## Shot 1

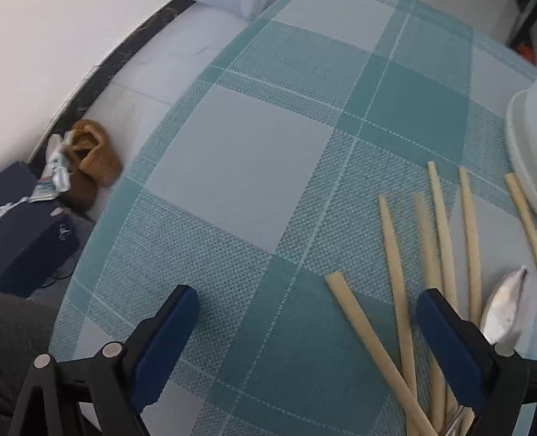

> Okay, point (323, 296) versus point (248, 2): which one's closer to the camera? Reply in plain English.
Of point (323, 296) and point (248, 2), the lower depth value goes to point (323, 296).
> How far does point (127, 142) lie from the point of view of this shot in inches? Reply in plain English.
From where the picture was taken, point (127, 142) is about 26.3 in away.
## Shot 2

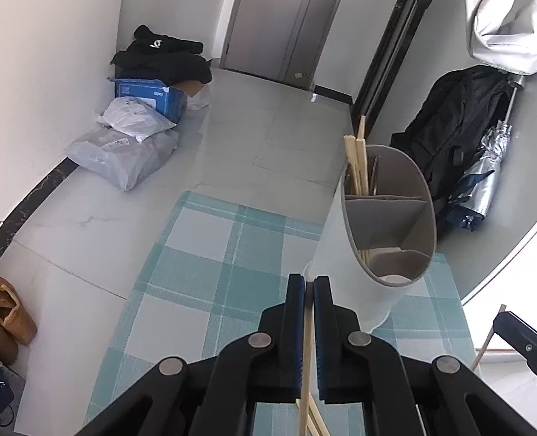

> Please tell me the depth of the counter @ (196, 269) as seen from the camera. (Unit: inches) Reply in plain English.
The z-distance from the camera to the counter @ (196, 269) is 12.6 in.
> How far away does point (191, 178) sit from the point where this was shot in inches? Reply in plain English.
The distance between the lens and point (191, 178) is 43.6 in.
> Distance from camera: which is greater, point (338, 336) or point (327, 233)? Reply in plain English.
Ranking point (338, 336) and point (327, 233) by depth, the farther comes out as point (327, 233).
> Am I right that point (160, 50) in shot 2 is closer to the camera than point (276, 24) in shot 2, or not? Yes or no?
yes
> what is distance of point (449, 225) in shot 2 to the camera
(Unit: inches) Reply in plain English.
The image puts point (449, 225) in shot 2 at a depth of 20.8 in.
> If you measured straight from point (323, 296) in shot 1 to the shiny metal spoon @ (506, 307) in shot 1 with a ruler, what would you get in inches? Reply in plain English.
The direct distance between point (323, 296) in shot 1 and the shiny metal spoon @ (506, 307) in shot 1 works out to 3.8 in.
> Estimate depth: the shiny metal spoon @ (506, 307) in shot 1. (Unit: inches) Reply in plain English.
The distance between the lens and the shiny metal spoon @ (506, 307) in shot 1 is 3.9 in.
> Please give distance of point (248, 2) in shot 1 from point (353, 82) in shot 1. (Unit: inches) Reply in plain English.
Point (248, 2) in shot 1 and point (353, 82) in shot 1 are 30.7 in apart.
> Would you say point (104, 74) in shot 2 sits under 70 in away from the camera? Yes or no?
yes
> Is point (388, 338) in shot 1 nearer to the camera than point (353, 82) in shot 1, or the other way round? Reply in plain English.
Comparing how far point (353, 82) in shot 1 and point (388, 338) in shot 1 are from the camera, the nearer is point (388, 338) in shot 1.
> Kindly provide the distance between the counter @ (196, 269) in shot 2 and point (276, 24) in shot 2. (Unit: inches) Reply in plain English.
Point (276, 24) in shot 2 lies at a distance from the counter @ (196, 269) in shot 2 of about 93.3 in.
